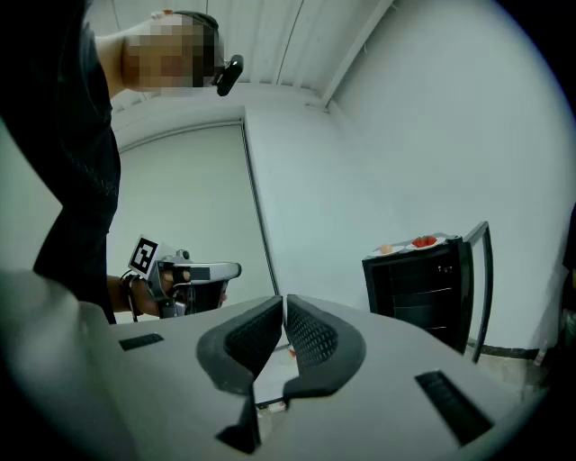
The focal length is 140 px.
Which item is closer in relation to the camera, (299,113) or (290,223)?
(290,223)

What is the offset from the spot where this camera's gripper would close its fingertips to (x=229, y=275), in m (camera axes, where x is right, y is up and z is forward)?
(-0.091, -0.023, 0.103)

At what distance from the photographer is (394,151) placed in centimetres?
85.3

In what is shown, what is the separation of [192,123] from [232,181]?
2.869ft

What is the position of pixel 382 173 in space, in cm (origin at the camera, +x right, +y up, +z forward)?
(82.4, 49.4, 100.8)

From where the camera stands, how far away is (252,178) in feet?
3.462

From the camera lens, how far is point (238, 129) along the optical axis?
117.1 cm

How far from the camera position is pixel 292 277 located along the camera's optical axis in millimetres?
829

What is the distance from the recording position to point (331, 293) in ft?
2.861

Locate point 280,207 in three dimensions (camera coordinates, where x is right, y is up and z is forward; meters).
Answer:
(-0.054, 0.148, 0.911)

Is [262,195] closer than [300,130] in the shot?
Yes

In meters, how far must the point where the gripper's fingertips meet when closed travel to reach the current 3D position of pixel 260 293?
0.912

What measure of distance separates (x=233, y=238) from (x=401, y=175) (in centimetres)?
139.6

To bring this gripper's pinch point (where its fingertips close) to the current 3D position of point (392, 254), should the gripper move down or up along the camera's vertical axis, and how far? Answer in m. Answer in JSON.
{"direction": "down", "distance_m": 0.042}

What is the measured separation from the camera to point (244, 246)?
950 mm

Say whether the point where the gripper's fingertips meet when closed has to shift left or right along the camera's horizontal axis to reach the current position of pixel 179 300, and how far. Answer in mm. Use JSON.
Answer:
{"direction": "left", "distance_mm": 183}

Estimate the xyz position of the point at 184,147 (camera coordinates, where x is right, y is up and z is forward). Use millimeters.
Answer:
(-991, 783, 987)

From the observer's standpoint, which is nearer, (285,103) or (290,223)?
(290,223)

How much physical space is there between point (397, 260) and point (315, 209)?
0.648 meters

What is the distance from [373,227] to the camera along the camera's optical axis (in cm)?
109.1

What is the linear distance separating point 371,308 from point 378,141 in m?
1.295

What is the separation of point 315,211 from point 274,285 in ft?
1.994

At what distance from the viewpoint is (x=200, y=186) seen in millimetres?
959

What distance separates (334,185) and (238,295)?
3.703ft

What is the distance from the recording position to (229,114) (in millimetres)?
1087
